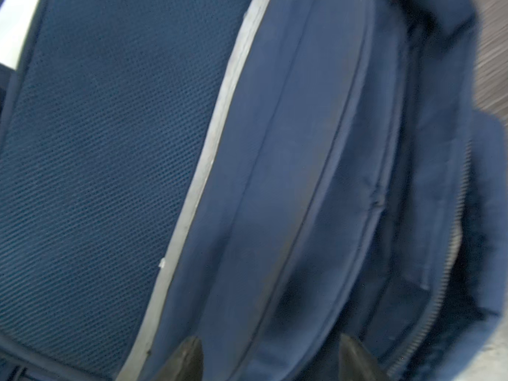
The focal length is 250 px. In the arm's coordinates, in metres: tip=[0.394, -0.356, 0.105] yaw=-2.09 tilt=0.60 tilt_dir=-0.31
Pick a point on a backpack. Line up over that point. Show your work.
Backpack: at (228, 172)
Spot straight below the gripper: (267, 346)
Gap right in the picture ~ -0.016 m
Gap up in the picture ~ 0.068 m
Picture right, in the arm's axes = (cos(yaw), sin(yaw)) = (cos(-2.09), sin(-2.09)) = (-0.496, -0.868)
Picture up, in the arm's axes = (-sin(yaw), cos(yaw)) = (0.868, -0.496)
Move = gap right * picture right + gap up * picture up = -0.016 * (-0.496, -0.868) + 0.068 * (0.868, -0.496) = (0.067, -0.020) m
Goal = tip + move = (0.394, -0.356) + (0.067, -0.020) = (0.461, -0.376) m
Length of the move = sqrt(0.067**2 + (-0.020)**2) = 0.070 m
Lined up to begin with (within 0.02 m)? 0.070 >= 0.02, so no
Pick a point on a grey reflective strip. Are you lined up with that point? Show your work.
Grey reflective strip: at (214, 131)
Spot straight below the gripper: (267, 346)
Gap right in the picture ~ -0.022 m
Gap up in the picture ~ 0.085 m
Picture right, in the arm's axes = (cos(yaw), sin(yaw)) = (cos(-2.09), sin(-2.09)) = (-0.496, -0.868)
Picture up, in the arm's axes = (-sin(yaw), cos(yaw)) = (0.868, -0.496)
Move = gap right * picture right + gap up * picture up = -0.022 * (-0.496, -0.868) + 0.085 * (0.868, -0.496) = (0.085, -0.023) m
Goal = tip + move = (0.394, -0.356) + (0.085, -0.023) = (0.479, -0.379) m
Length of the move = sqrt(0.085**2 + (-0.023)**2) = 0.088 m
Lined up (within 0.02 m)? 0.088 >= 0.02, so no
